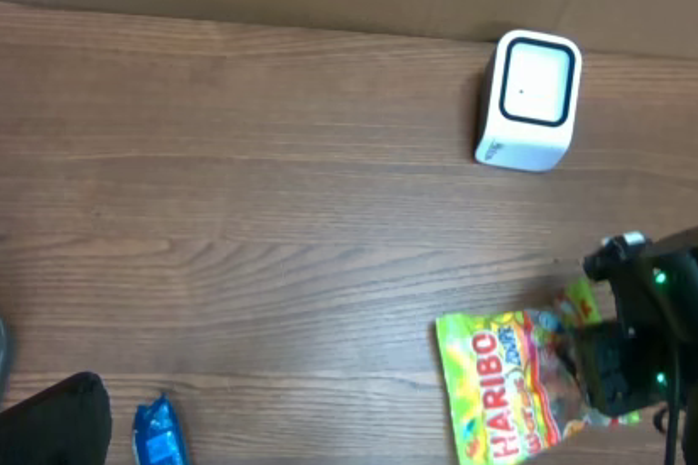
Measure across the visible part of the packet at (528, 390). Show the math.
Physical span: about 12.9 cm
Endpoints: (499, 313), (550, 447)
Span in pixels = sqrt((550 - 499)^2 + (447 - 313)^2) = 143 px
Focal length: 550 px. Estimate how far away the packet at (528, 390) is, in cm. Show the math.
Depth = focal length * physical span / span in pixels = 550 * 12.9 / 143 = 49.6 cm
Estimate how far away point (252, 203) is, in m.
0.55
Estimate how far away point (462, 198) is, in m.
0.58
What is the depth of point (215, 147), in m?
0.56
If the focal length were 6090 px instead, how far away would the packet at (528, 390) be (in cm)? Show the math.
Depth = focal length * physical span / span in pixels = 6090 * 12.9 / 143 = 549.4 cm
